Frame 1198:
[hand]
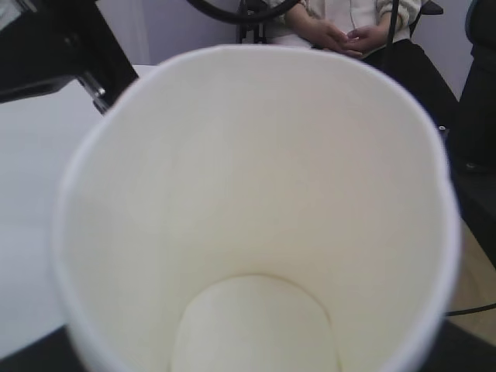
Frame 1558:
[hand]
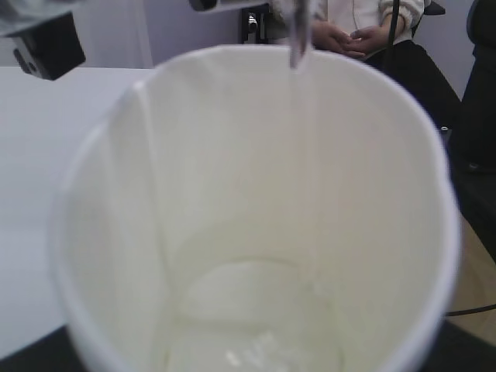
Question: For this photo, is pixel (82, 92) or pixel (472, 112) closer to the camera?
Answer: pixel (472, 112)

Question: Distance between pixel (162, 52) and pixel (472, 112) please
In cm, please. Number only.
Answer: 106

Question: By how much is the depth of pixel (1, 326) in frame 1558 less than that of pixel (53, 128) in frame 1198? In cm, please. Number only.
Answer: 23

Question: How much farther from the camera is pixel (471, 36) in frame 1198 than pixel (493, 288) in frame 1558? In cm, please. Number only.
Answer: 6

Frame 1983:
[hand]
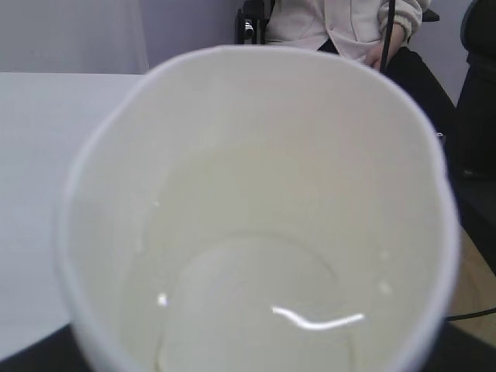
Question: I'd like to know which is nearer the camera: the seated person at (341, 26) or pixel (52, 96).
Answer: pixel (52, 96)

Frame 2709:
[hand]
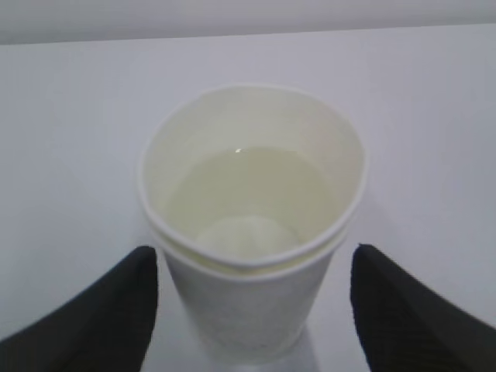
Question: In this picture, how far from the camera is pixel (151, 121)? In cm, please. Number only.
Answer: 27

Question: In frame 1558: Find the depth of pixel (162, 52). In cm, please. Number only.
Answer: 125

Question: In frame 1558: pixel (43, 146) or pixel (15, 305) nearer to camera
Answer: pixel (15, 305)

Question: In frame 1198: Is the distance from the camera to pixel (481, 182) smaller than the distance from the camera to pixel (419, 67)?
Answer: Yes

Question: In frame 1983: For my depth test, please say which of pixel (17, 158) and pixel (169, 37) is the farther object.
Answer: pixel (169, 37)

